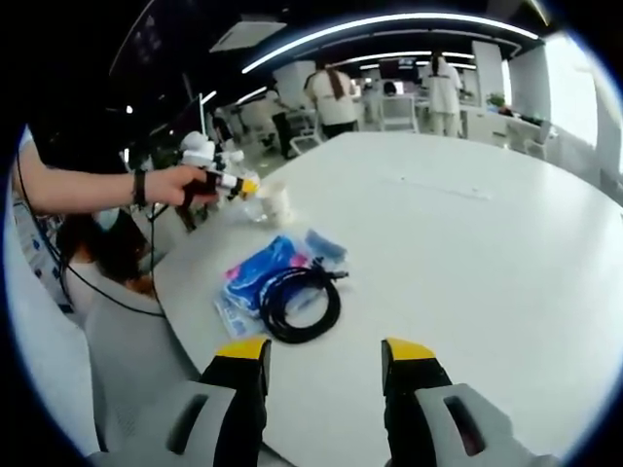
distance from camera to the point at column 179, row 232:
154 cm
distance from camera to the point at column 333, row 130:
206 cm
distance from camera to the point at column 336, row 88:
166 cm
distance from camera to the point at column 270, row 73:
366 cm
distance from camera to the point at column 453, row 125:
192 cm
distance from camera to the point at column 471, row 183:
42 cm
